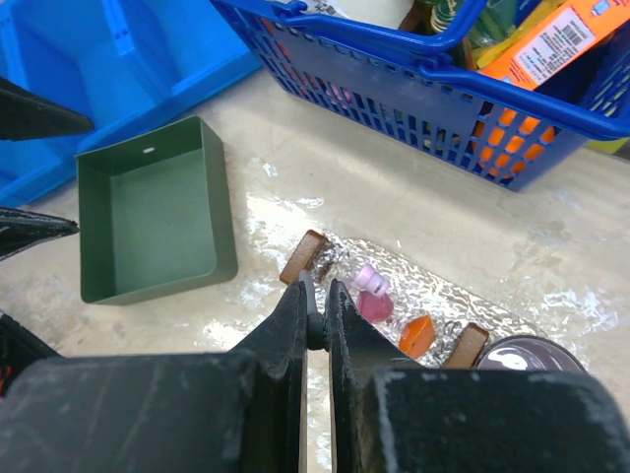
How far does the spot at (390, 50) lie from the point of view of this shot?
Approximately 268 mm

Tell me which of the spot at (550, 85) and the spot at (535, 349) sits nearer to the lens.
The spot at (535, 349)

the spot at (577, 131) further from lens than the spot at (390, 279)
Nope

Please give distance of the spot at (390, 50) from the spot at (47, 64).
Approximately 538 mm

How far from the camera would you say the spot at (142, 308) is?
Approximately 502 mm

How far away from the viewer does the spot at (47, 64) sit?
Approximately 549 mm

